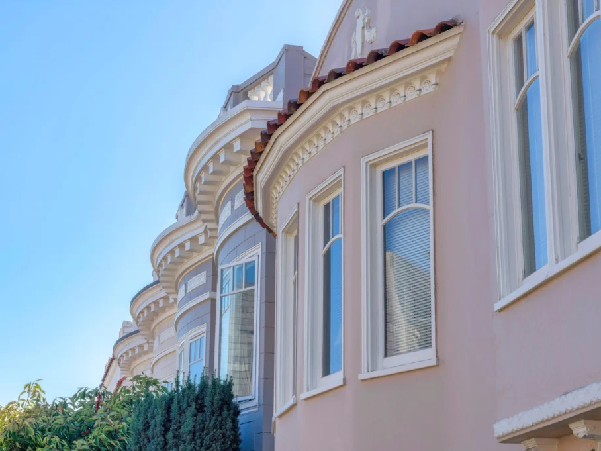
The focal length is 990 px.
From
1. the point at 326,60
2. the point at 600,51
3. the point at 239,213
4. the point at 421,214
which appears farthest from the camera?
the point at 239,213

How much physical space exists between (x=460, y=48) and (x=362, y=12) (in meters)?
2.43

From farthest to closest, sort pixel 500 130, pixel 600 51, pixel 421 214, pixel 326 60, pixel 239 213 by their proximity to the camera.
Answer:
pixel 239 213 → pixel 326 60 → pixel 421 214 → pixel 500 130 → pixel 600 51

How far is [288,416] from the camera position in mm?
11476

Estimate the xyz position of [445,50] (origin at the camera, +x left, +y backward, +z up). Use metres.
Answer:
(-1.37, -9.41, 1.66)

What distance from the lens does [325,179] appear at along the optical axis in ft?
35.2

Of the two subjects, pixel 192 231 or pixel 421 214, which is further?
pixel 192 231

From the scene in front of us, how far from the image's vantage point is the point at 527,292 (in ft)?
22.2

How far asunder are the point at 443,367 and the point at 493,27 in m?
2.92

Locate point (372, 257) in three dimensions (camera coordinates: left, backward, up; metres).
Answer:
(-0.71, -9.74, -0.31)

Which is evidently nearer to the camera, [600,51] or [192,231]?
[600,51]

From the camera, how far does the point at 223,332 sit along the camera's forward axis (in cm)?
1759

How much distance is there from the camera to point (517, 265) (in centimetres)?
726

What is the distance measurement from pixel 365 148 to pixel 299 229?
5.22 ft

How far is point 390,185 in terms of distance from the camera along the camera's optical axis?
389 inches

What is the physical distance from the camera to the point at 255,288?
1647 centimetres

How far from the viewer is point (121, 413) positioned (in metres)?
17.5

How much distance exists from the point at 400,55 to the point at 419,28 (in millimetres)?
857

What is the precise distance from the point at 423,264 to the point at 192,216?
11.2 metres

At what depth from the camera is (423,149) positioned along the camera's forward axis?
9598mm

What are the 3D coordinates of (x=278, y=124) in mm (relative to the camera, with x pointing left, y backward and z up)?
(250, -11443, 1174)

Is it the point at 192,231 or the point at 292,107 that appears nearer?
the point at 292,107

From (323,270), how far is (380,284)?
4.13 feet
